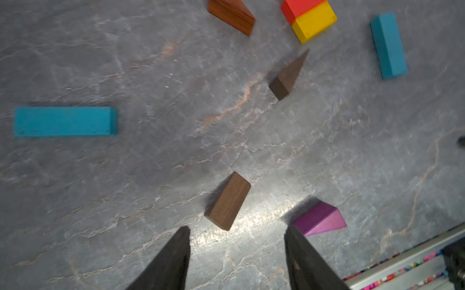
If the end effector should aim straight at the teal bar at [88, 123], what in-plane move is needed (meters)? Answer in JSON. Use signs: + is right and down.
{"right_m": -0.159, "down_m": -0.026}

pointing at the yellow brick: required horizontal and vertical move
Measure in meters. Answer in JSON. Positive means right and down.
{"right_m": 0.115, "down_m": -0.129}

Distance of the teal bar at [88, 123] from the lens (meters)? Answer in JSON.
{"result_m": 0.177}

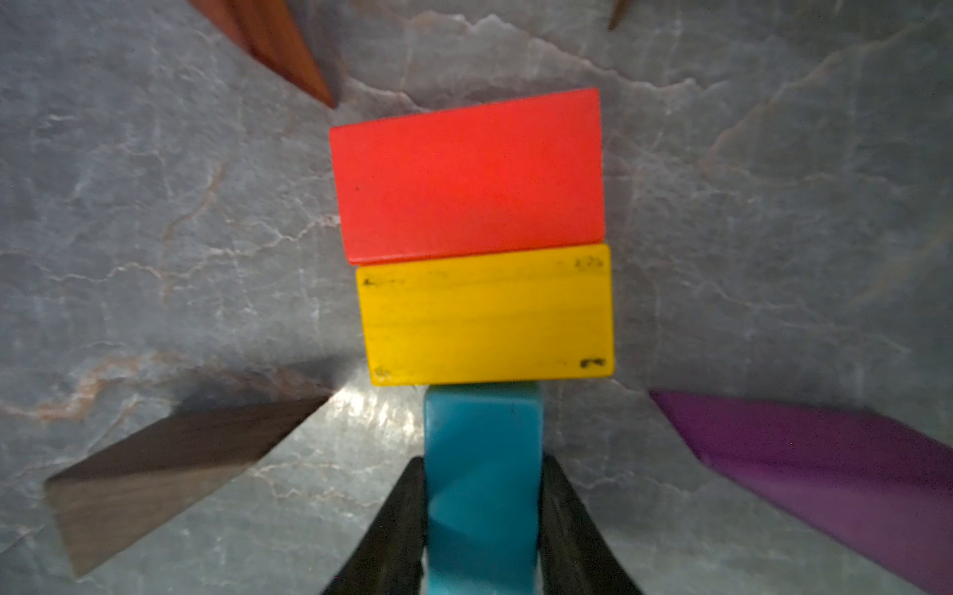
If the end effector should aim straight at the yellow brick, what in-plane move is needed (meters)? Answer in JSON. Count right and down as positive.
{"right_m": 0.004, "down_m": -0.049}

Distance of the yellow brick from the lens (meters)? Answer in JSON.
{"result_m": 0.076}

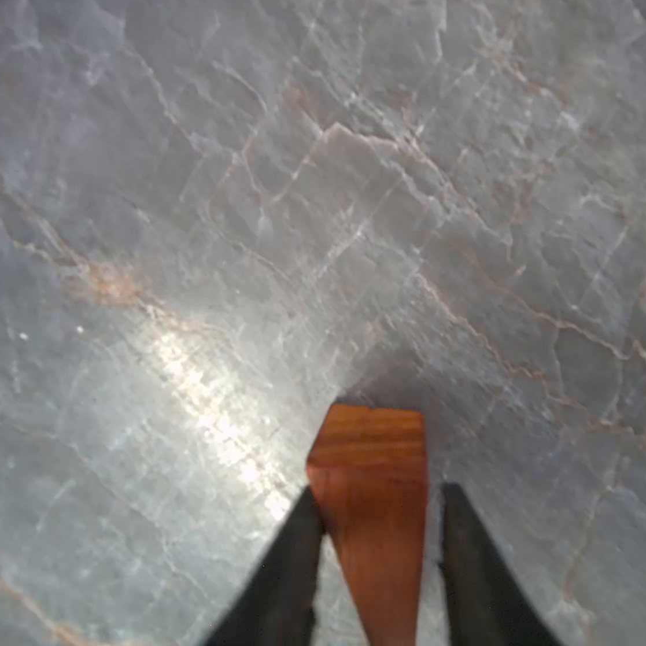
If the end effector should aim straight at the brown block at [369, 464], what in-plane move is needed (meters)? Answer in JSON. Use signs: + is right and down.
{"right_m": -0.002, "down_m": -0.019}

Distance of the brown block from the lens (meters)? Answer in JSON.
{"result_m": 0.084}

